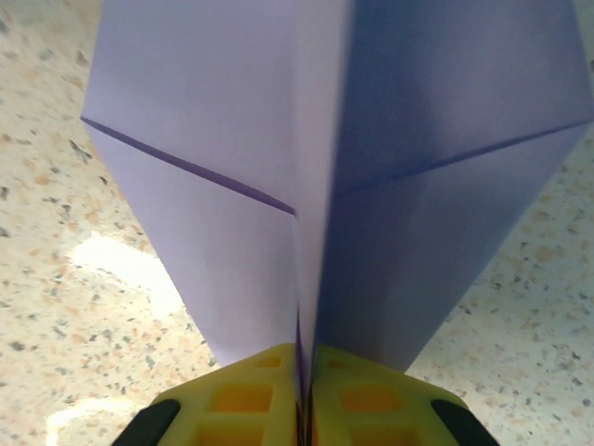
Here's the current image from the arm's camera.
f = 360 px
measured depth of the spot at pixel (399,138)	8.7 cm.
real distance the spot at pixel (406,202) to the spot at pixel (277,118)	3.8 cm.
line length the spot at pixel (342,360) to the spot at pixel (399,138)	5.3 cm.
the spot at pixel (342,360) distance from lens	7.9 cm.
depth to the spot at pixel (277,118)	8.8 cm.
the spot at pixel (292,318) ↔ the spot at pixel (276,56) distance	6.7 cm.
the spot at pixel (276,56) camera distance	8.5 cm.
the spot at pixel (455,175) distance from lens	8.8 cm.
